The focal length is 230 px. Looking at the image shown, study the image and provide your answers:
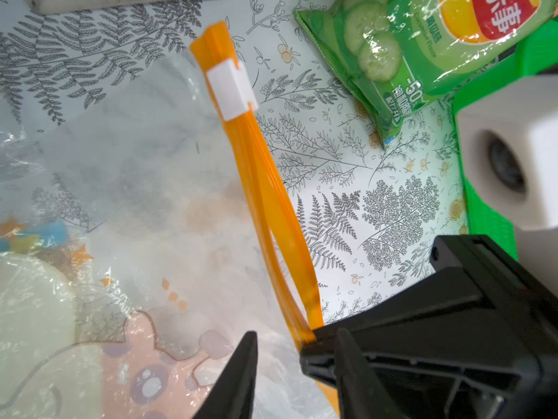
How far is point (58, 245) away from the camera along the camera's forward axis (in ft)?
0.581

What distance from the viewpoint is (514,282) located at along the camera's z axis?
9.3cm

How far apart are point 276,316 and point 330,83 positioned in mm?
239

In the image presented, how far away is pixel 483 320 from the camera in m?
0.085

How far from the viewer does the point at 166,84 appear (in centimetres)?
19.8

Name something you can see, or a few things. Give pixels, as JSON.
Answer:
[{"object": "orange zip strip", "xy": [262, 182]}]

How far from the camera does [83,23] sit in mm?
177

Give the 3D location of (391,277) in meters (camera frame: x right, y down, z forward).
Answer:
(0.147, 0.083, 0.300)

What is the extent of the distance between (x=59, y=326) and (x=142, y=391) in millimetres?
78

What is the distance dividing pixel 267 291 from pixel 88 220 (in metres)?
0.155

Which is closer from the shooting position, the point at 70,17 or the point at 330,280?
the point at 70,17

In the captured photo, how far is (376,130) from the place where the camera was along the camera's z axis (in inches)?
11.04

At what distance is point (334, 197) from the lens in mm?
263

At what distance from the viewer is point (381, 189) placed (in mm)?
289

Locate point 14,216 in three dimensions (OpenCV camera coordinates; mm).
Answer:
(-175, 4, 168)

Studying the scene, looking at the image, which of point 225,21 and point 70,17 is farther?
point 225,21

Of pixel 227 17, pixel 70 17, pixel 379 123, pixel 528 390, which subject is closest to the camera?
pixel 528 390

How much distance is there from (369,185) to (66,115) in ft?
0.934
